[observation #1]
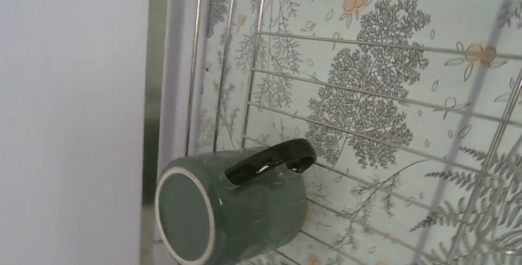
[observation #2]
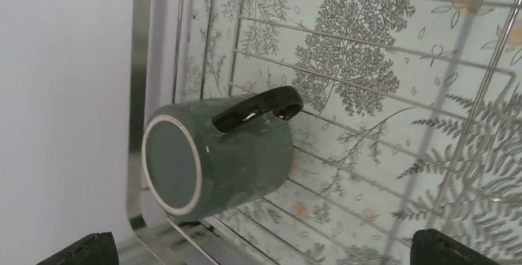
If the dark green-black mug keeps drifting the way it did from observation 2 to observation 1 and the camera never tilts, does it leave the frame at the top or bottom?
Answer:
Bottom
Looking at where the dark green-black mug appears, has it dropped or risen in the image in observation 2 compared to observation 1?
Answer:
Risen
